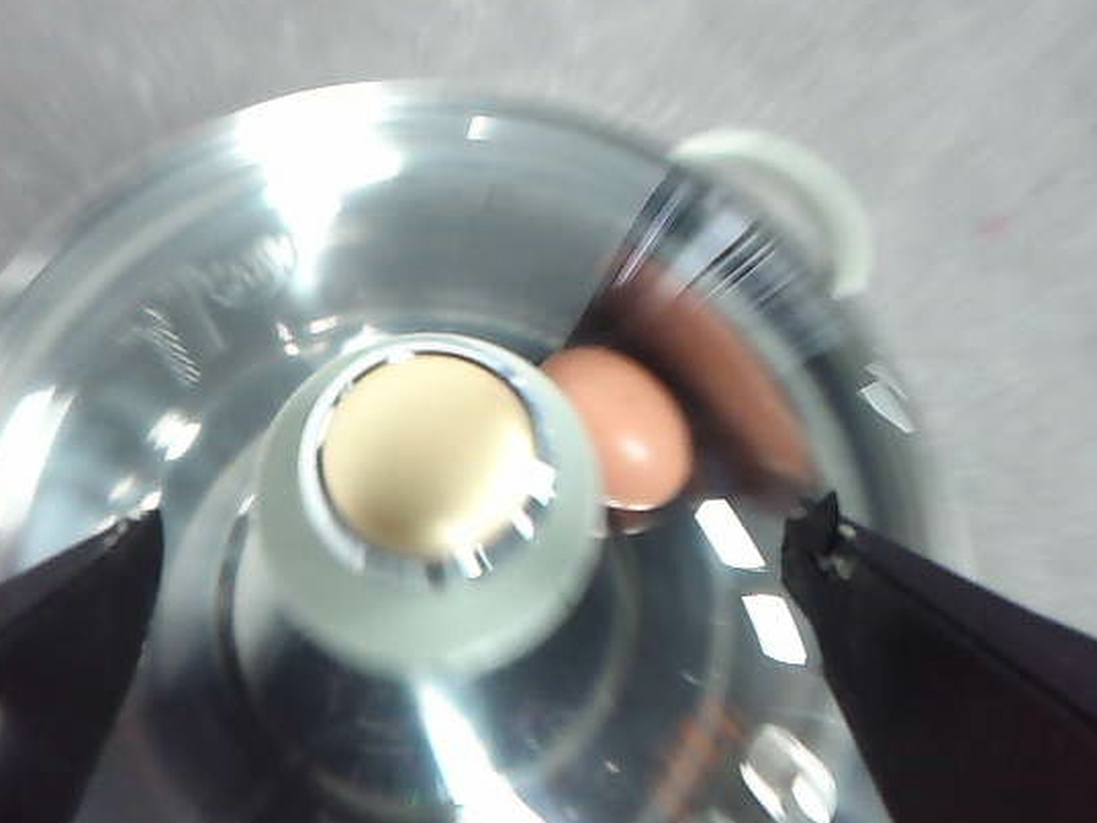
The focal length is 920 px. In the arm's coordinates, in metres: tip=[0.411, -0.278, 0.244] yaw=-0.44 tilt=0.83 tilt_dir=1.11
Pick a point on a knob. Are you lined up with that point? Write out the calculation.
Knob: at (427, 466)
Where the gripper would land if lowered straight down: (473, 610)
Gap right in the image ≈ -0.009 m
Gap up in the image ≈ 0.023 m
Image right, in the arm's axes = (cos(yaw), sin(yaw)) = (cos(-0.44), sin(-0.44)) = (0.905, -0.426)
Image up, in the arm's axes = (-sin(yaw), cos(yaw)) = (0.426, 0.905)
Move = gap right × image right + gap up × image up = -0.009 × (0.905, -0.426) + 0.023 × (0.426, 0.905) = (0.002, 0.025) m
Goal = tip + move = (0.411, -0.278) + (0.002, 0.025) = (0.413, -0.253) m
Length of the move = √(0.002² + 0.025²) = 0.025 m
Lined up (within 0.02 m)? 0.025 ≥ 0.02, so no
